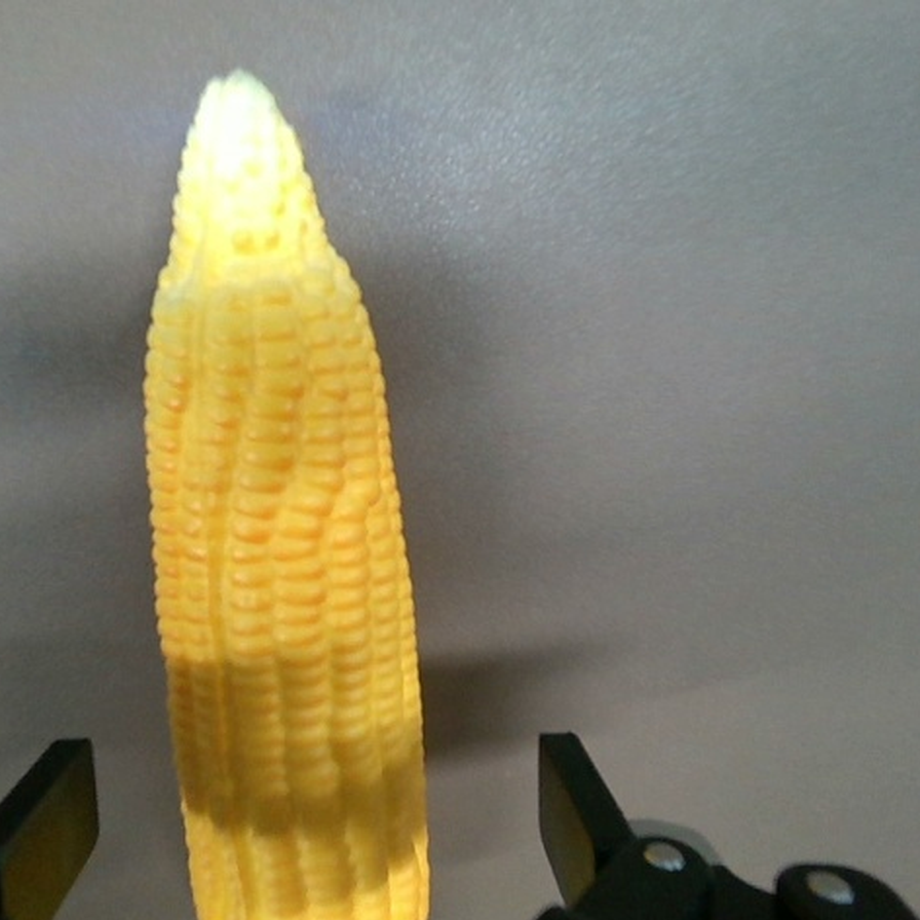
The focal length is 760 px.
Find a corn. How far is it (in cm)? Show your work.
Location: (283, 585)
Edge pixels: (152, 519), (397, 497)
Apparent size = √((397 − 152)² + (519 − 497)²) = 246 px
Real size ≈ 4.2 cm
Distance from the camera = focal length × real size ÷ apparent size = 760 × 4.2 ÷ 246 = 13.0 cm
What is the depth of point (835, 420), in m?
0.160
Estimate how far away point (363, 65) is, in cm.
13.7
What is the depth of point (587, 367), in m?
0.155
